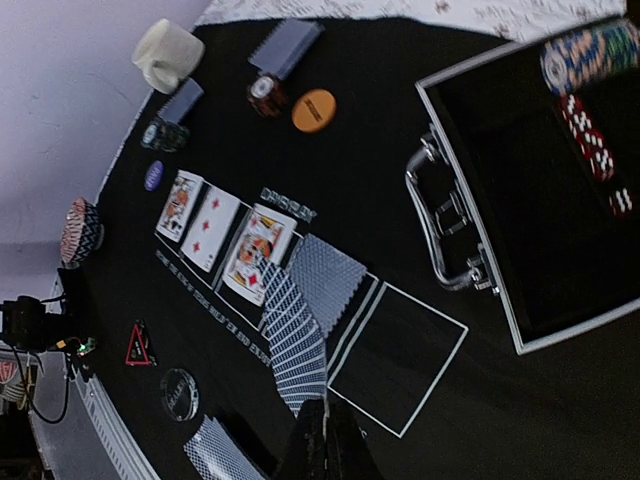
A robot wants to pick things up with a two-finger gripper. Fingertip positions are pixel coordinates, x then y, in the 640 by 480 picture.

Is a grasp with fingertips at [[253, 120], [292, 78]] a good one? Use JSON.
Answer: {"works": true}

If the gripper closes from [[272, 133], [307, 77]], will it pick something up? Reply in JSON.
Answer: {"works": false, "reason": "slips"}

